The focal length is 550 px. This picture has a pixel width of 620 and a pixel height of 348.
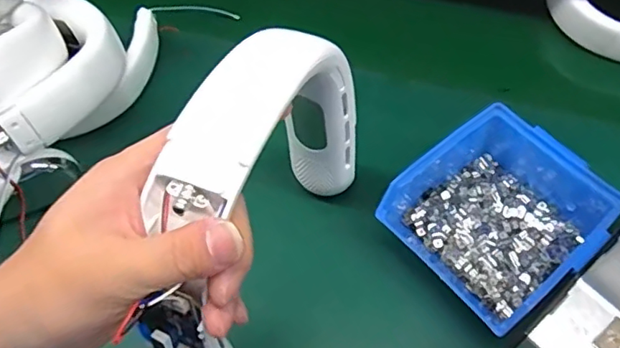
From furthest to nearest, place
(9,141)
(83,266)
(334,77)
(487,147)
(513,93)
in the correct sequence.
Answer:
1. (513,93)
2. (487,147)
3. (9,141)
4. (334,77)
5. (83,266)

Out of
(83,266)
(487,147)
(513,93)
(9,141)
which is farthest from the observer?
(513,93)

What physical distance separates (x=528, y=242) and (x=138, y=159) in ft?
0.973

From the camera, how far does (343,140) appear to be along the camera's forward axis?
38.6 centimetres

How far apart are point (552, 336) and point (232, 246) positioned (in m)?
0.200

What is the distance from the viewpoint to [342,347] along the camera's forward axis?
1.318 ft

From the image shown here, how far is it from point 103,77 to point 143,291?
0.266m

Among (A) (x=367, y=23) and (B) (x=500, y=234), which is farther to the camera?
(A) (x=367, y=23)

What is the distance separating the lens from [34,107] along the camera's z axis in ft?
1.328

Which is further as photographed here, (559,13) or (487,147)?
(559,13)

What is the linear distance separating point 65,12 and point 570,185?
1.474 feet

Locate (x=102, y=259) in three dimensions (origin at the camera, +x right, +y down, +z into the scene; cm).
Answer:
(-7.9, 3.3, 22.1)

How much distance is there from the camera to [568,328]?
0.308 meters

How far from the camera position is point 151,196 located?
24.8 cm

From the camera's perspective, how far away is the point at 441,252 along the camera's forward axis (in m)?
0.412

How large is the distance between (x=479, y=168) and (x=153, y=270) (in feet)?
1.012

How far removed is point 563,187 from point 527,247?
6.7 centimetres

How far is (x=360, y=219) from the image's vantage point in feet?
1.412

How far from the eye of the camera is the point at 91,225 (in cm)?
22.8

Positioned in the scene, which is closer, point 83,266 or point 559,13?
point 83,266

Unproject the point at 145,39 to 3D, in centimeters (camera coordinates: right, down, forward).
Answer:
(-15.0, -12.4, 51.1)

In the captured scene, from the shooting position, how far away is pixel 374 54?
0.530 meters

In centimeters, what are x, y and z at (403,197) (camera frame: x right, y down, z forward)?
(7.5, 1.9, 43.1)
